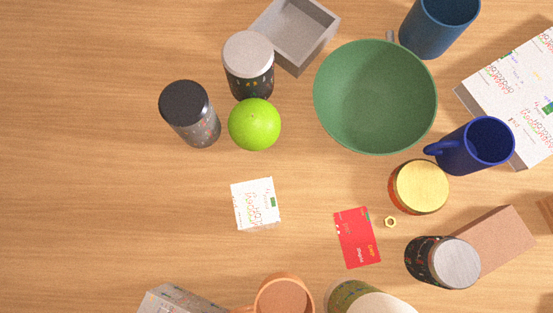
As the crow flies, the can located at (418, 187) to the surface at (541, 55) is 0.311 m.
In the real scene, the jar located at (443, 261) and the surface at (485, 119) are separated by 0.209 m, point to point.
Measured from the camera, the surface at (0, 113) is 0.575 m away.
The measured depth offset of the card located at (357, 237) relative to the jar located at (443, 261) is 0.098 m.
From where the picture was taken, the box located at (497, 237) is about 0.506 m away.
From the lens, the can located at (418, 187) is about 0.517 m away.
